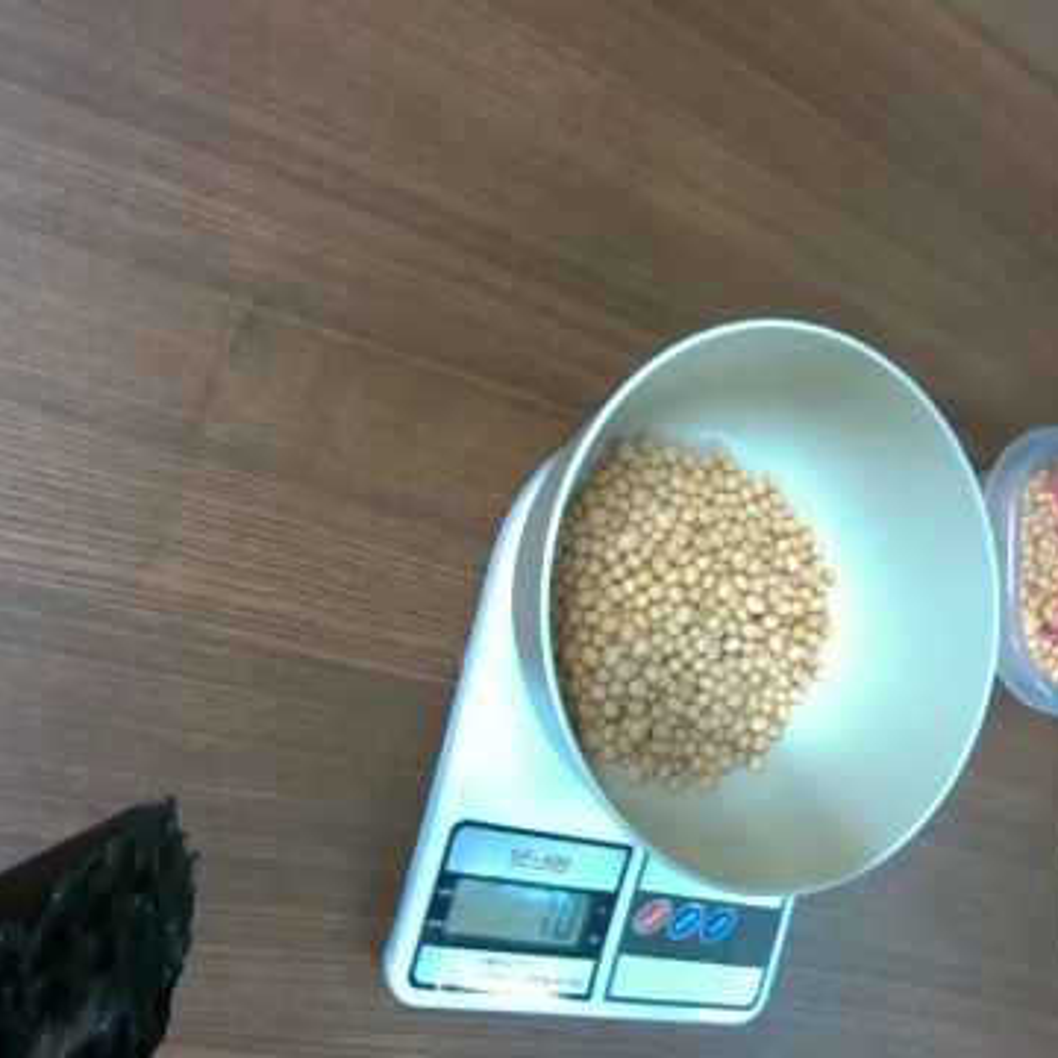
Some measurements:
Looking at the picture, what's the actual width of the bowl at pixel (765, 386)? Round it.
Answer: Approx. 16 cm
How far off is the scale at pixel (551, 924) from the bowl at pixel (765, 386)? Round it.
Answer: Approx. 20 cm
